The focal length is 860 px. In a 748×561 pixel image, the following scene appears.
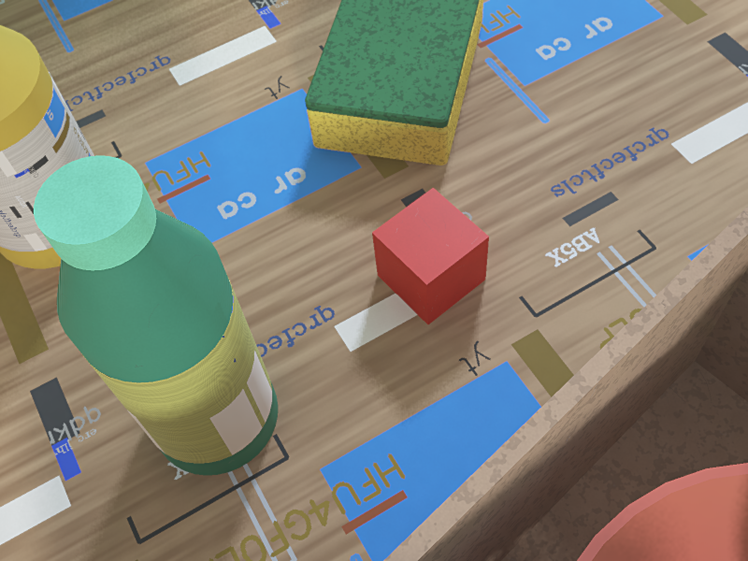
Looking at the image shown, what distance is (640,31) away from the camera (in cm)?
46.3

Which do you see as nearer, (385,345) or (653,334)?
(653,334)

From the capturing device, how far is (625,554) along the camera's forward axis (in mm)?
230

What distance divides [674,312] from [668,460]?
112mm

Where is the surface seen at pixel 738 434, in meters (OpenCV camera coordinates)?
(0.145, 0.061, 0.341)

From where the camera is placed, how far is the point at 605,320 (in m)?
0.375

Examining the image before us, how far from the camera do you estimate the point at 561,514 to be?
12.99 inches

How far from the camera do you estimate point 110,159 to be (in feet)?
0.791

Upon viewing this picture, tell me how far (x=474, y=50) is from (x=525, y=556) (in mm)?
263

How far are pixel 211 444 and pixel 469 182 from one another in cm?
18.0

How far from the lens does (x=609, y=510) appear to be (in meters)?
0.329

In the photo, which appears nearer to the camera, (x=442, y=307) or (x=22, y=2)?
(x=442, y=307)

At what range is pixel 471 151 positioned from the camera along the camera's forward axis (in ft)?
1.406

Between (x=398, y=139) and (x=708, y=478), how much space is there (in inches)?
9.01

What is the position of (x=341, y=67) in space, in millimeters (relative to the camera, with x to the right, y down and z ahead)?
(-16, -103, 417)

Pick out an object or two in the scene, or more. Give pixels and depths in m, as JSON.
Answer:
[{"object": "bottle", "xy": [156, 317], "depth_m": 0.254}]

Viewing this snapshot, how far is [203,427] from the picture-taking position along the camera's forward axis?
31.0cm
